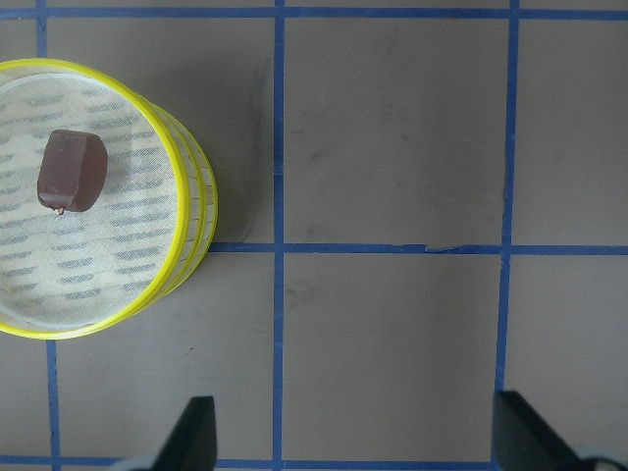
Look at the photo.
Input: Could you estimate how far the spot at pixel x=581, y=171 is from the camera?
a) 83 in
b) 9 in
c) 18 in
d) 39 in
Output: c)
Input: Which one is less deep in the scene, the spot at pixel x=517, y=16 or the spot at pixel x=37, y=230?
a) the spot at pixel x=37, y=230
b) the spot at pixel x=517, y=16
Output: a)
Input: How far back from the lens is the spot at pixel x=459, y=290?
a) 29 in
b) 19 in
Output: b)
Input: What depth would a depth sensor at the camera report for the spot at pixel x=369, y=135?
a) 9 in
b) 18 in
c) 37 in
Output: b)
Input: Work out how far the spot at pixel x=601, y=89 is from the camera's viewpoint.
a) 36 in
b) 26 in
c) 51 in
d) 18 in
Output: d)
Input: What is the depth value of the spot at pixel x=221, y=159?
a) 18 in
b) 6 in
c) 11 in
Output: a)
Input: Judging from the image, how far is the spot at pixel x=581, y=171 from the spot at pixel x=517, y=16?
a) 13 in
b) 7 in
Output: b)
